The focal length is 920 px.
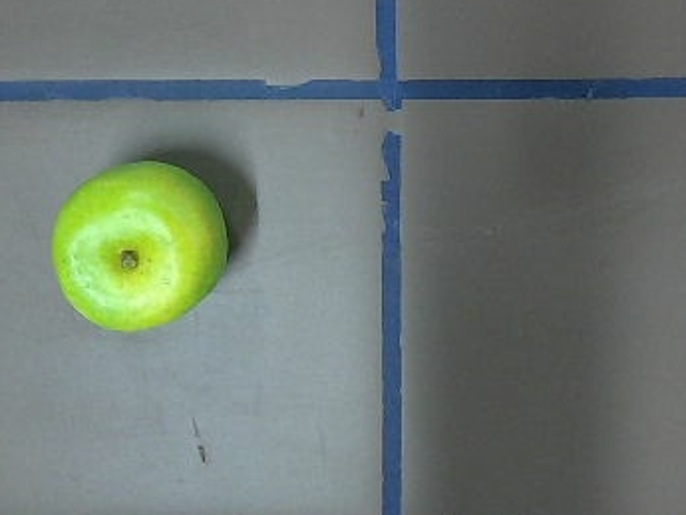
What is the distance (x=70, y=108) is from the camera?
475mm

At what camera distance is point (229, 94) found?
1.541 ft

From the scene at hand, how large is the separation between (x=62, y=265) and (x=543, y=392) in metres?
0.25

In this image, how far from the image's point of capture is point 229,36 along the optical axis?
0.46 metres

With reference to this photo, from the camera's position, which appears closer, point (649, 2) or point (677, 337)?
point (649, 2)

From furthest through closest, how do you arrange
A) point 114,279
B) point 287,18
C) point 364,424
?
1. point 364,424
2. point 287,18
3. point 114,279

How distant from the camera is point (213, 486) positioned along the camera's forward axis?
50.9 cm

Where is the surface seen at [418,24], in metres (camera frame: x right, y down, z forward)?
(0.038, -0.117, 0.458)

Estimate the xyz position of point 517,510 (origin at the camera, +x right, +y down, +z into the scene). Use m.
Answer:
(0.095, 0.138, 0.502)

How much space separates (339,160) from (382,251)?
0.05 m

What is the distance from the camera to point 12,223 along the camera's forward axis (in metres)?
0.49

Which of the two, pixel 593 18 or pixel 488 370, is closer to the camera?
pixel 593 18

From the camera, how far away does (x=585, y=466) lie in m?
0.50

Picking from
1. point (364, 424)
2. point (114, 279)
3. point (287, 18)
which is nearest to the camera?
point (114, 279)

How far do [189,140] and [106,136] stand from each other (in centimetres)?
4.3

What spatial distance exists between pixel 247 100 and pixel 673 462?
0.30 metres

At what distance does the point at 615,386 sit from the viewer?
0.49 m

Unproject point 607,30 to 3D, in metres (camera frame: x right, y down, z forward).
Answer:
(0.133, -0.114, 0.453)

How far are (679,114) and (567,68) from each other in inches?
2.43

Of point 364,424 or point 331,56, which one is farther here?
point 364,424

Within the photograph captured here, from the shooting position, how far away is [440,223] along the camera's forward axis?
47.6cm

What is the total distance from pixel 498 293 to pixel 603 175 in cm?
8.2

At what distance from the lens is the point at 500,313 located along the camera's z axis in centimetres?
48.3
